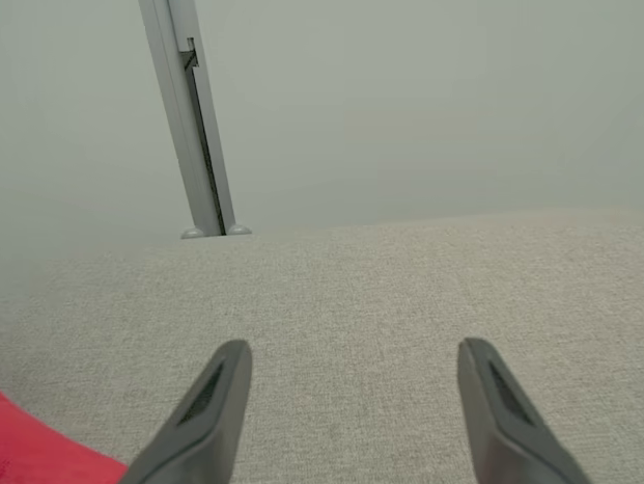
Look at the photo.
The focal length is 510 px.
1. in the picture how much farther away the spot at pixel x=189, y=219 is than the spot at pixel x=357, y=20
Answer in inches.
4.3 inches.
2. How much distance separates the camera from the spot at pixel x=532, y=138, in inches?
31.4 inches.
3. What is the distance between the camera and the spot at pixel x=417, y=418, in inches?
9.2 inches.
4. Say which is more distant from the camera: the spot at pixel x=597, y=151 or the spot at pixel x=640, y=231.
The spot at pixel x=597, y=151.
